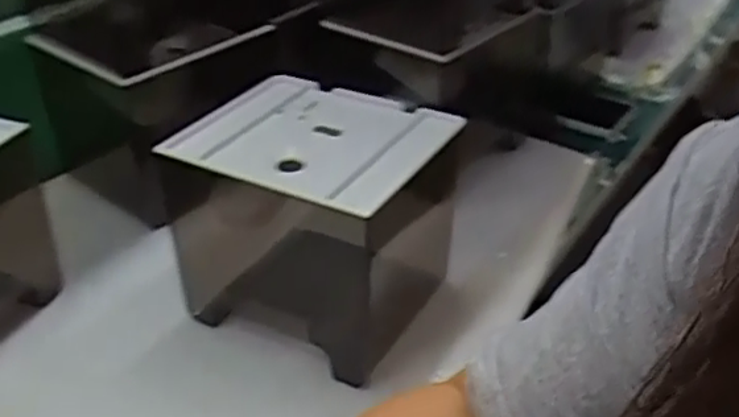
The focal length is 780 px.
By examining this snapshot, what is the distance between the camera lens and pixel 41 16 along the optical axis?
3.230 ft

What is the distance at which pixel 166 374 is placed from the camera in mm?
519

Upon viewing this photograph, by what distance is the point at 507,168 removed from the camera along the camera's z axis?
761 mm

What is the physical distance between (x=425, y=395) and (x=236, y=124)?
0.817ft

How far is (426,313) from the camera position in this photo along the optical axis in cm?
57.8

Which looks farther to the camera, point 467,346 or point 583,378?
point 467,346

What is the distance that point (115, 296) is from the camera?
604 mm

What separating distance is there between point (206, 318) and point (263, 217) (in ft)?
0.385

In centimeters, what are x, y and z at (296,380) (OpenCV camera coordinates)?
(-4.9, 11.6, 52.6)

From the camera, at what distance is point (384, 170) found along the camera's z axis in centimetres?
48.0

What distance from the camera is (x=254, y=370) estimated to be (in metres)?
0.526

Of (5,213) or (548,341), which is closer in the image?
(548,341)

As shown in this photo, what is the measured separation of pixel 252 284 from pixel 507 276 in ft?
0.661

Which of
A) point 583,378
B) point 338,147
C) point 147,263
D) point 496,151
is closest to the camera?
point 583,378

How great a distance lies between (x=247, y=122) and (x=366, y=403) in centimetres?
21.0

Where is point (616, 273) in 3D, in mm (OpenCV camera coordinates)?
(100, 27, 316)

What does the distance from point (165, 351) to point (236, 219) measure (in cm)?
11.5

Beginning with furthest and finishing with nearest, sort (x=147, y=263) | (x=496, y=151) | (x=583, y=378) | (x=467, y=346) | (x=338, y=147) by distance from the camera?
(x=496, y=151), (x=147, y=263), (x=467, y=346), (x=338, y=147), (x=583, y=378)

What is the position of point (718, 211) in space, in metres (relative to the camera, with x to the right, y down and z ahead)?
(0.120, 0.001, 0.269)

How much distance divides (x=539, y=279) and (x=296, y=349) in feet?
0.718

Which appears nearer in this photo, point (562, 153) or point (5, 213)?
point (5, 213)

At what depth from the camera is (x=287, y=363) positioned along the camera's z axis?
0.528m

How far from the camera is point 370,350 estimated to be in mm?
541
